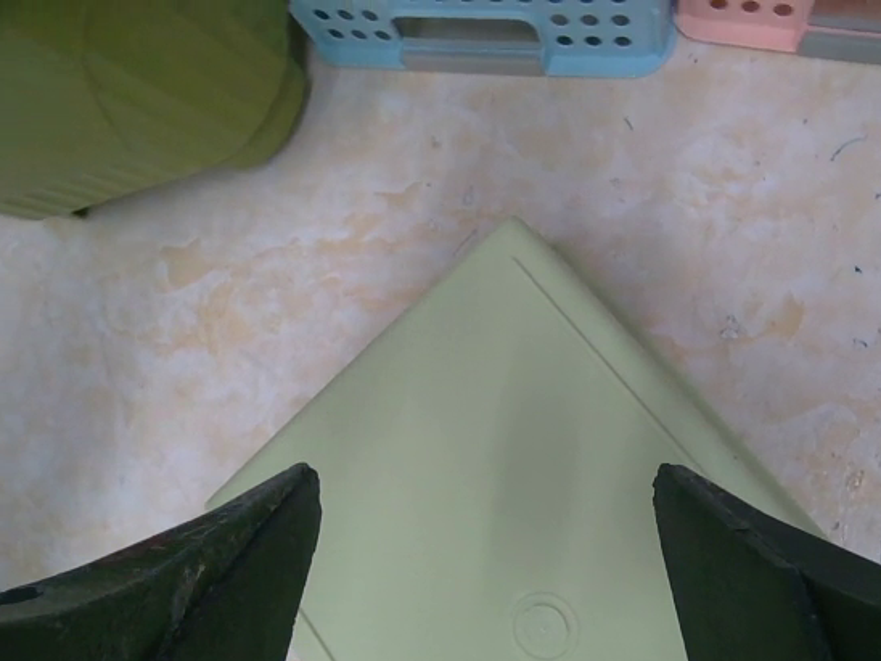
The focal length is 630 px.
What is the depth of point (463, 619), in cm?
24.5
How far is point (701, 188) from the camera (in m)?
0.310
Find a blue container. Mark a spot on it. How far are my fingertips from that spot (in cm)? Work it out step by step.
Where the fingertips would meet: at (490, 477), depth ≈ 14.9 cm
Blue container: at (587, 39), depth ≈ 31.2 cm
Forward = object depth - fingertip depth = 31.2 - 14.9 = 16.3 cm
Right of the fingertips ≈ 4.4 cm
Down from the fingertips ≈ -19.6 cm
Total distance = √(forward² + right² + down²) = √(16.3² + 4.4² + (-19.6)²) = 25.9 cm
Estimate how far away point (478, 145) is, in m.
0.342
